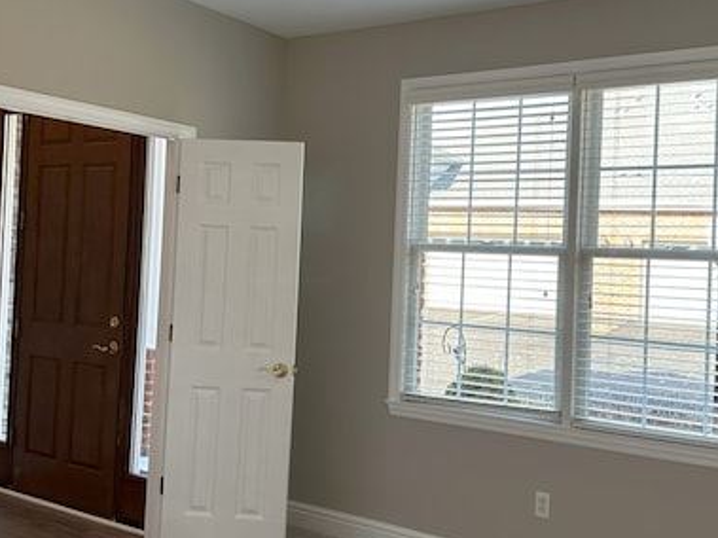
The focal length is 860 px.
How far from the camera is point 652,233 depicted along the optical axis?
11.8ft

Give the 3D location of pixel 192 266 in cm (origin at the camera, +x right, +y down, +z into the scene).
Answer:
(-79, -2, 411)

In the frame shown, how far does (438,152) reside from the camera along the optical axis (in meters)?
4.23

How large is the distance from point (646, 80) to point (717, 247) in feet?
2.51

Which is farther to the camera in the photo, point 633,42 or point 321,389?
point 321,389

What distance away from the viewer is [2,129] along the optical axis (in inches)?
208

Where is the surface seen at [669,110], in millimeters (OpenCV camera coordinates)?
(1314, -669, 3571)

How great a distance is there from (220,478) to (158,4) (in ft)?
7.31

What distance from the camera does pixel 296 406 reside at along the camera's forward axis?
470 cm

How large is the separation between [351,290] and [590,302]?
4.24ft

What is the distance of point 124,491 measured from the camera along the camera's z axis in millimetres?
4613

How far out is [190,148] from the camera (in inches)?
161

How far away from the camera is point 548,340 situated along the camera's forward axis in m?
3.89

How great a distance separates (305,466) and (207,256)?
1.33m

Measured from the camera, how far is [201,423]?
13.5 ft

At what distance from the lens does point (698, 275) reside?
3493mm

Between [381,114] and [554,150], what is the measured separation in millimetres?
969

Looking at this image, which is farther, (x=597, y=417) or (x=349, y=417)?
(x=349, y=417)

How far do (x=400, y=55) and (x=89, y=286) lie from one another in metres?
2.13

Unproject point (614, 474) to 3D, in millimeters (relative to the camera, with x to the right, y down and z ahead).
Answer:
(1100, 882, 3696)

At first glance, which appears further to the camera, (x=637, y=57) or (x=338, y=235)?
(x=338, y=235)
